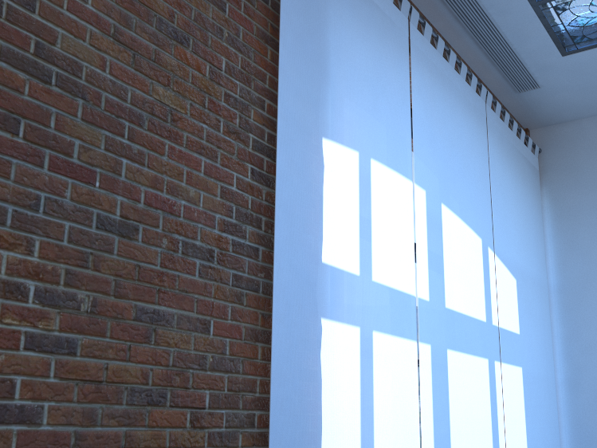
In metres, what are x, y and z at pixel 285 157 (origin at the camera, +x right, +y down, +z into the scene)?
(-0.05, -0.28, 3.01)

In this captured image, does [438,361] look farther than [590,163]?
No

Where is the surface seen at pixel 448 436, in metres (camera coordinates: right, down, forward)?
(0.85, 1.21, 3.96)

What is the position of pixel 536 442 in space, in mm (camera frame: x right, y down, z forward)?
(1807, 1659, 5273)

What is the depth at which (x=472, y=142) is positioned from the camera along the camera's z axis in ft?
16.5

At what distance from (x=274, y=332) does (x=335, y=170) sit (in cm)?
93

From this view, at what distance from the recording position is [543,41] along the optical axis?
5180 mm

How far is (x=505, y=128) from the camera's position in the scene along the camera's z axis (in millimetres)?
5777

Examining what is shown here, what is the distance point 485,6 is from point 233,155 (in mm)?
2752

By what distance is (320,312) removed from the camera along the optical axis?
3.05 meters

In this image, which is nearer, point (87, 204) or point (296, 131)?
point (87, 204)

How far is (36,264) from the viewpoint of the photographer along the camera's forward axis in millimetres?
2014

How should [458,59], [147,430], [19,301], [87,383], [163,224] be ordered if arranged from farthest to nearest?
[458,59], [163,224], [147,430], [87,383], [19,301]

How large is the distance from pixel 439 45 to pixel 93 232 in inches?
127

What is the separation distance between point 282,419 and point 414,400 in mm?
1178

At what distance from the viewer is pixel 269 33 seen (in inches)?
126

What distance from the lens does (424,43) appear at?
179 inches

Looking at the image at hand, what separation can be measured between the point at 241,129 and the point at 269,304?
72 cm

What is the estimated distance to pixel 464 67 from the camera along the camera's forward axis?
16.7ft

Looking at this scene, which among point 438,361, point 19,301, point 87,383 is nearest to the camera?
point 19,301

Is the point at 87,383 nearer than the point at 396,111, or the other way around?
the point at 87,383

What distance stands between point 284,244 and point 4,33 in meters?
1.32

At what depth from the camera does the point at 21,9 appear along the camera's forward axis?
2.11 m
